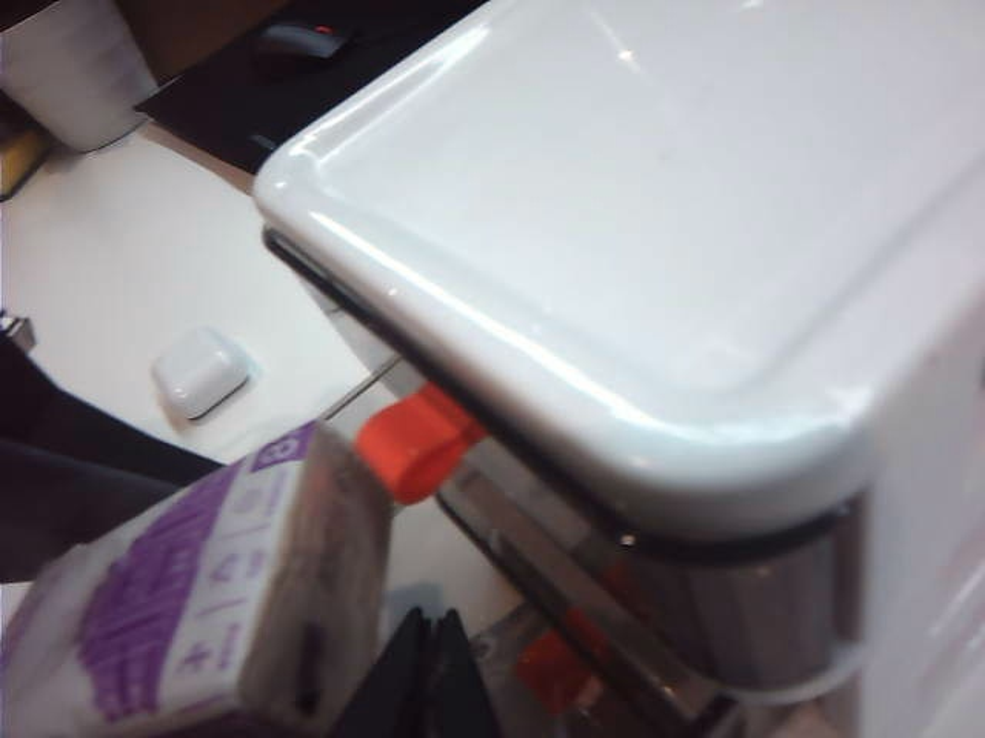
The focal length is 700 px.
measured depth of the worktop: 52.5cm.
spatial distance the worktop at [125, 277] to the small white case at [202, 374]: 21.5cm.
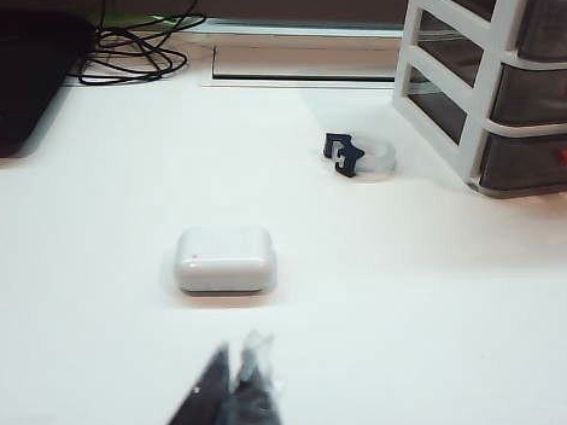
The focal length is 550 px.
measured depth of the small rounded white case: 30.3cm.
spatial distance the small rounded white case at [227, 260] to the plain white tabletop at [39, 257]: 11.6cm.
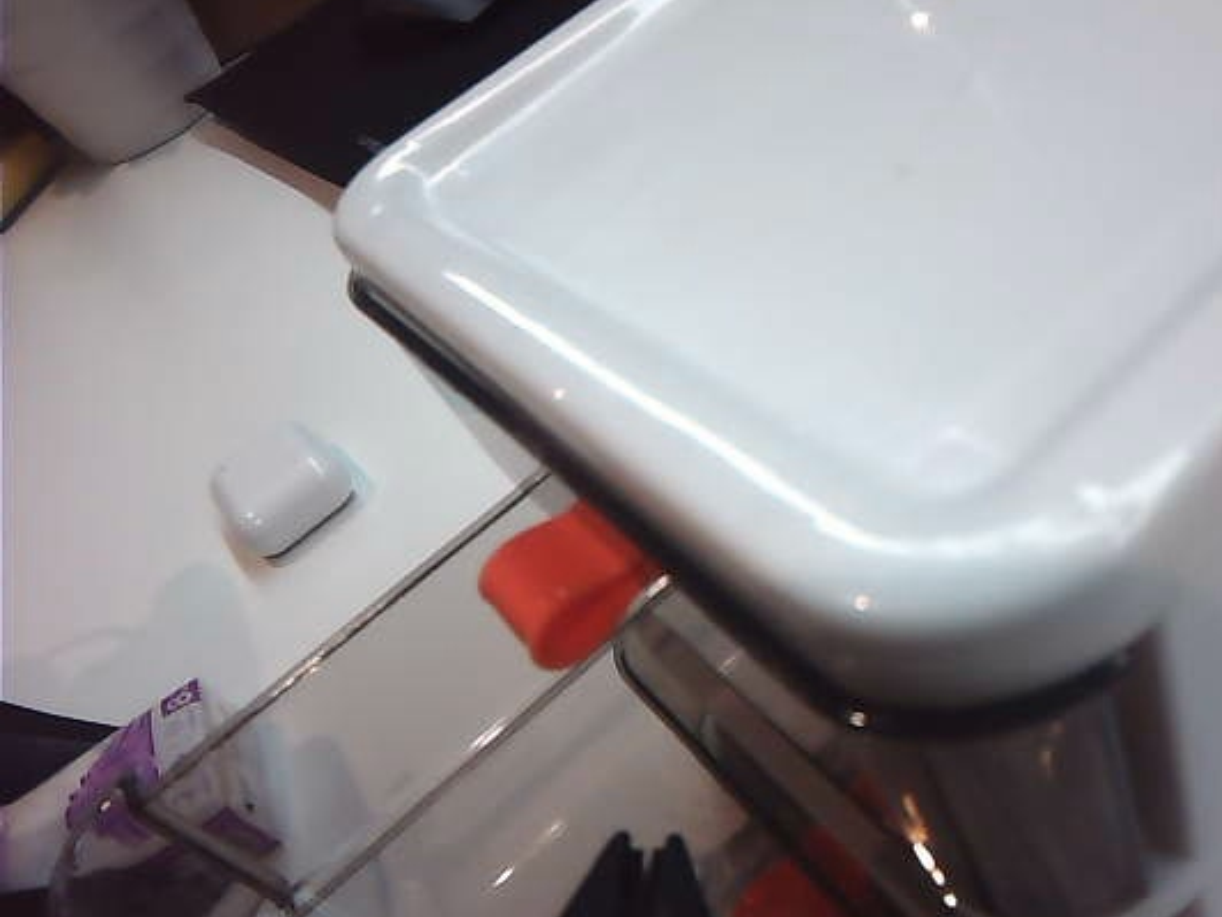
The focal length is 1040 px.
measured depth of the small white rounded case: 36.9cm.
